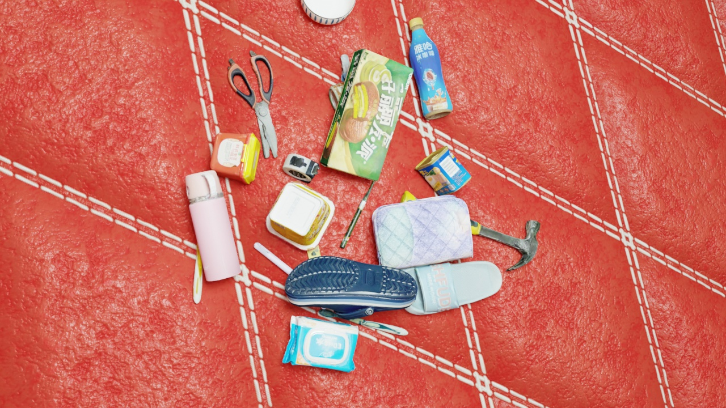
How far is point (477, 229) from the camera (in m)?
1.105
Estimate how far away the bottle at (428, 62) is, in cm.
113.0
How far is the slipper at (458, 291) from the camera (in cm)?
107.4
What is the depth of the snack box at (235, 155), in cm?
99.6
